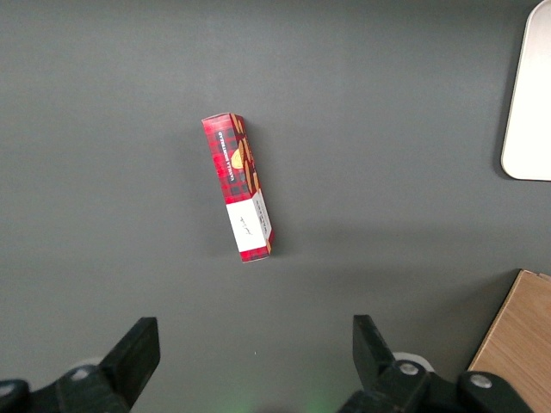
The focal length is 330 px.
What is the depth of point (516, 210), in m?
0.558
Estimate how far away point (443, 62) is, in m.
0.516
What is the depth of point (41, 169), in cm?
58.2
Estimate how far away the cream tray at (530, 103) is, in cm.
49.8
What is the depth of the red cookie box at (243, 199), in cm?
47.4
